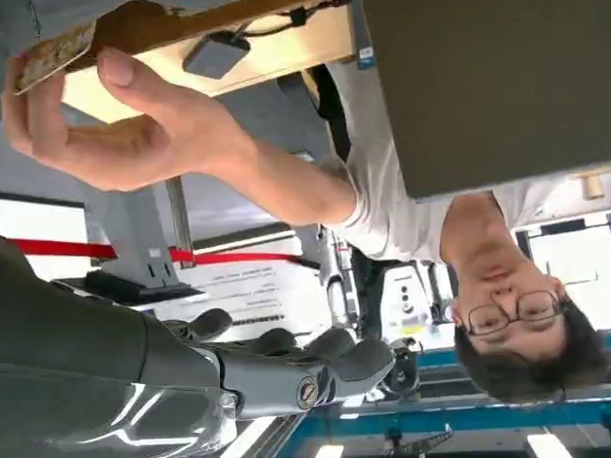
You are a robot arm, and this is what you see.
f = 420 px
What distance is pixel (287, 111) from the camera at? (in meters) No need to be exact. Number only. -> 2.6
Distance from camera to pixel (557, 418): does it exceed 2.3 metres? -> Yes
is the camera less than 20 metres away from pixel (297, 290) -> Yes
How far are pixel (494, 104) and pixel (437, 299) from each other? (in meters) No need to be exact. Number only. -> 2.0
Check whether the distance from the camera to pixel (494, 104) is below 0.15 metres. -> No
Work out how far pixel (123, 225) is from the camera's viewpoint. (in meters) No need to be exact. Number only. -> 1.4
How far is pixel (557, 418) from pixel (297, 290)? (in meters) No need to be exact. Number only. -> 4.2
